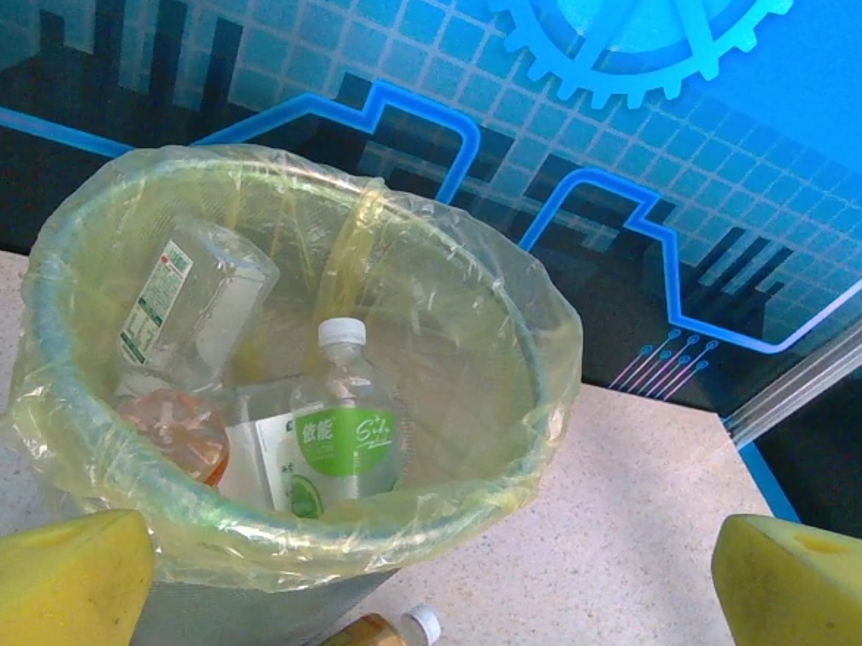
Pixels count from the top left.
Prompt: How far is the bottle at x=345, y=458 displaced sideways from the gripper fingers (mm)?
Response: 50 millimetres to the left, more or less.

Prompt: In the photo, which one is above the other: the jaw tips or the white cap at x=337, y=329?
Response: The white cap at x=337, y=329 appears above the jaw tips in the photo.

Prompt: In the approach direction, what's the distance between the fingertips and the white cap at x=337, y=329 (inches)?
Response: I'd say 10.7 inches.

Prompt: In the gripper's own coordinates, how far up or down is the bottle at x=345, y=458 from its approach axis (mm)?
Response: The TCP, moving up or down in the gripper frame to center on the bottle at x=345, y=458, needs to go 145 millimetres down.

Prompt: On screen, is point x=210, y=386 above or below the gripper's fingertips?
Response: In the picture, point x=210, y=386 is above the gripper's fingertips.

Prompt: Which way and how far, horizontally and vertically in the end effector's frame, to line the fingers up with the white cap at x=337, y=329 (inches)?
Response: It's 2.5 inches to the left and 3.9 inches down in the gripper's frame.

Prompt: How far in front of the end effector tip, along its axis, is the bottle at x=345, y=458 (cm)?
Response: 19.7 centimetres or so.

